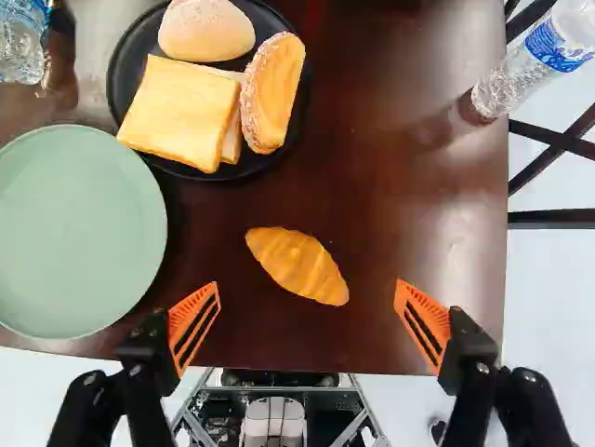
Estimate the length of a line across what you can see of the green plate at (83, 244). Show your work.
Actual span ≈ 25.0 cm
Endpoints: (83, 126), (83, 336)
Span in the image = 336 - 126 = 210 px
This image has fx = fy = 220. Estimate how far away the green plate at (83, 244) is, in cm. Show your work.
Depth = focal length * actual span / span in the image = 220 * 25.0 / 210 = 26.2 cm
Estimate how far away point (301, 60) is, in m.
0.251
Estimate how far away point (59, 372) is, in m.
0.934
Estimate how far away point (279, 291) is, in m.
0.287
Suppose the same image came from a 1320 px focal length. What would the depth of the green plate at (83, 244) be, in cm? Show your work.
Depth = focal length * actual span / span in the image = 1320 * 25.0 / 210 = 157.1 cm
